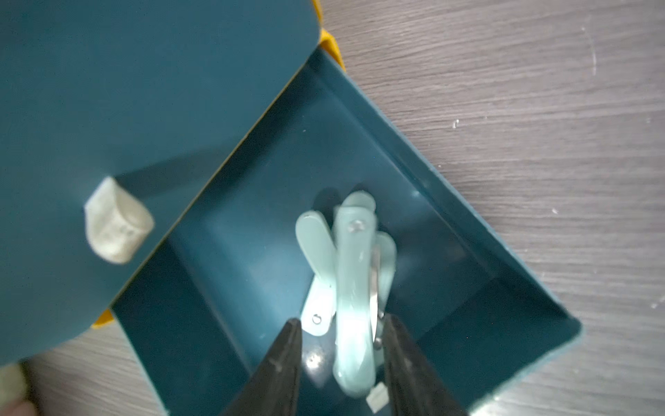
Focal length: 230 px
The spot at pixel (68, 164) sits six centimetres from the camera.
The distance between the lens and the spot at pixel (338, 137) is sixteen centimetres.
The spot at pixel (391, 160) appears at a camera distance of fifteen centimetres.
